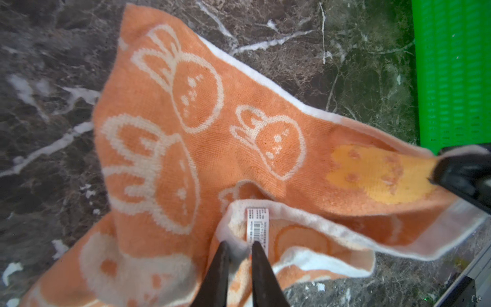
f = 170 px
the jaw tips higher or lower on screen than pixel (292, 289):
Higher
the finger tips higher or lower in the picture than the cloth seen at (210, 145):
Lower
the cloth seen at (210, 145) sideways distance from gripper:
1.9 cm to the left
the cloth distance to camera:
12.3 cm
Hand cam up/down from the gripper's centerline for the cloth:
Up
